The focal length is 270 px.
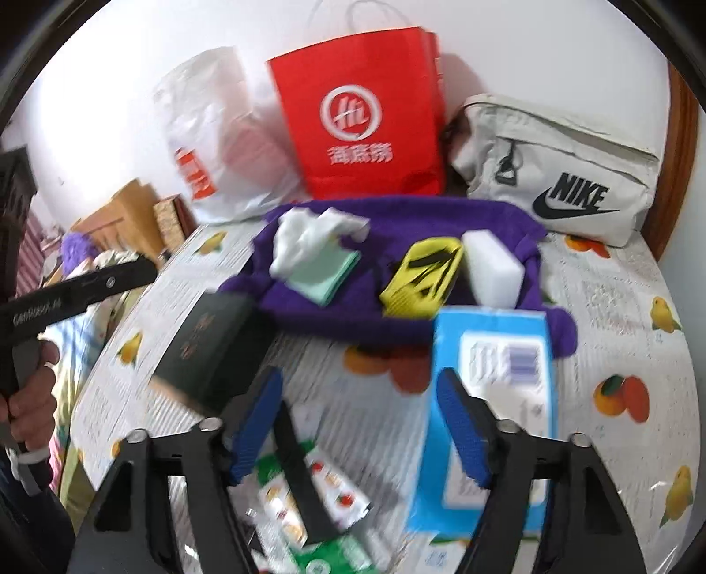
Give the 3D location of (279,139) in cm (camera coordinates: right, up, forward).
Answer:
(-15.0, 30.6, 43.8)

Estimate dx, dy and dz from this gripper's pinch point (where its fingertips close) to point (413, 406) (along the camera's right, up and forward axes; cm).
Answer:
(4.4, -5.1, 8.1)

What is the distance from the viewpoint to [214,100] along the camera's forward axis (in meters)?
0.279

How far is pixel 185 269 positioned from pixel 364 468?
428 mm

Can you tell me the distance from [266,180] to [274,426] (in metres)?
0.378

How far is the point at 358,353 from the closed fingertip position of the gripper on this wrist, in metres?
0.122

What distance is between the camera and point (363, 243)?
351 millimetres

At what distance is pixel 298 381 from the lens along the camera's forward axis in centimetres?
24.3

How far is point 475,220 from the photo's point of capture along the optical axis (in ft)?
1.079

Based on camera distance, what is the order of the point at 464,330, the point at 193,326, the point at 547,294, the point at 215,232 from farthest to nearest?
the point at 215,232 → the point at 547,294 → the point at 193,326 → the point at 464,330

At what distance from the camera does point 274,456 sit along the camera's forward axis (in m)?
0.176

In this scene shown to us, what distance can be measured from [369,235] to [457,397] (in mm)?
298

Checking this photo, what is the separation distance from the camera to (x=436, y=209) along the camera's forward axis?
1.129 feet

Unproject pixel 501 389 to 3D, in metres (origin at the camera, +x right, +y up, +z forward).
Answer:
(0.089, -0.056, 0.147)

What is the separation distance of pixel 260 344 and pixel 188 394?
9.3 cm

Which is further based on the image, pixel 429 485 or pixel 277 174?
pixel 277 174

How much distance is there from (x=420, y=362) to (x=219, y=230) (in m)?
0.446

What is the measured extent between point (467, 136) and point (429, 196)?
11.8cm

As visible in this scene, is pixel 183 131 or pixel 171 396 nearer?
pixel 171 396

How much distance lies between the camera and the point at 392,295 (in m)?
0.243

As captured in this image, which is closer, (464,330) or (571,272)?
(464,330)

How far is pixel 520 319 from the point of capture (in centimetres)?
17.4

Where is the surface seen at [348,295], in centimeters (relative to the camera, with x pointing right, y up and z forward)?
(-1.1, 0.6, 29.6)

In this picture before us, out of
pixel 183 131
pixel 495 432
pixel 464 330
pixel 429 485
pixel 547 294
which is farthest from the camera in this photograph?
pixel 183 131

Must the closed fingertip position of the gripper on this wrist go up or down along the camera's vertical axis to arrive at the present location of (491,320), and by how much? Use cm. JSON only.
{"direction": "up", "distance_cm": 2.2}

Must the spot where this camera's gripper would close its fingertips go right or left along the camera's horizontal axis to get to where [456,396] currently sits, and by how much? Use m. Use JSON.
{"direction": "right", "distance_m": 0.034}

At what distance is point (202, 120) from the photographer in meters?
0.295
